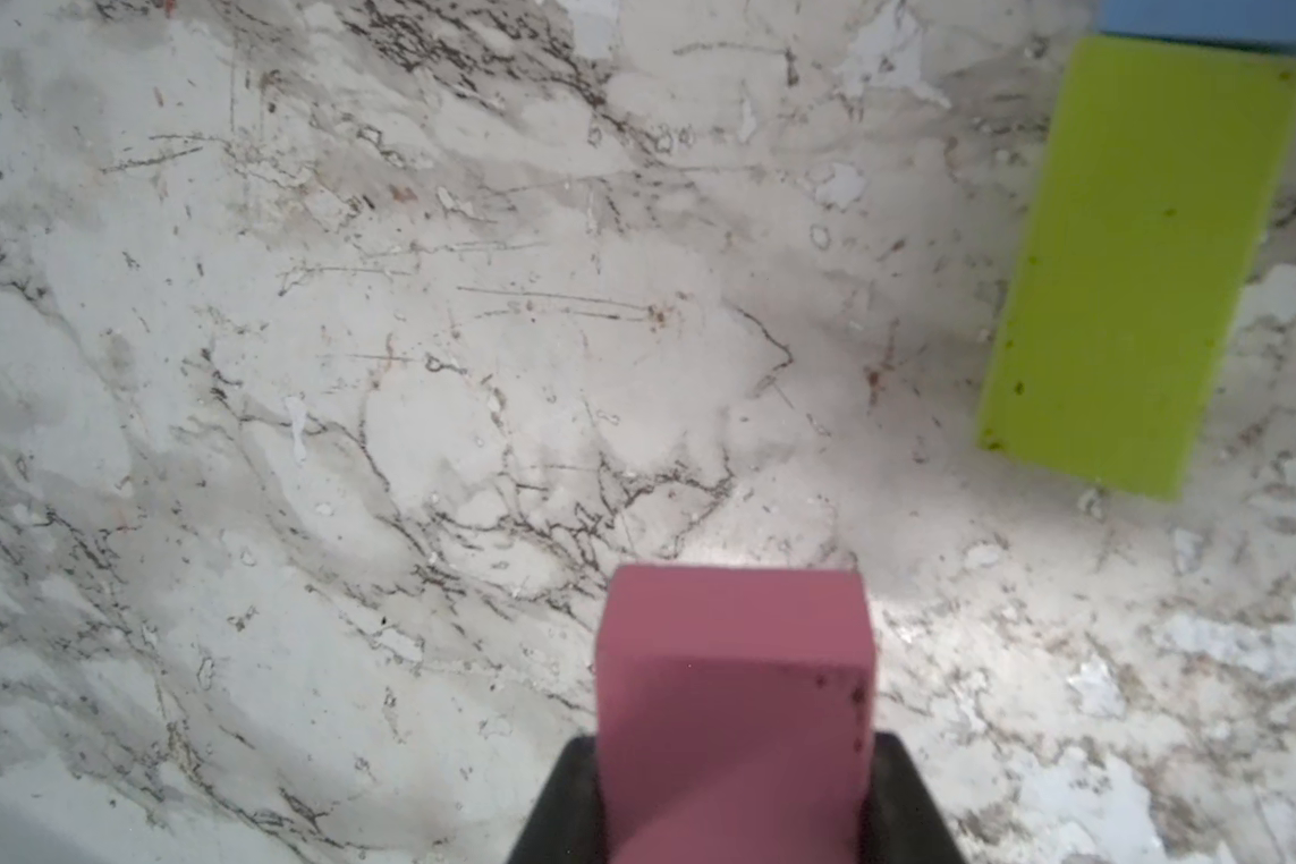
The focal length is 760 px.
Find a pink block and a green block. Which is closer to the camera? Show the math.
Pink block: pixel (734, 655), depth ≈ 7.7 cm
Green block: pixel (1172, 126), depth ≈ 10.7 cm
Comparison: 7.7 < 10.7
Closer: pink block
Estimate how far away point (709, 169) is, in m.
0.147
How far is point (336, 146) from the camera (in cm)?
17.6
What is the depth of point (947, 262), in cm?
13.5
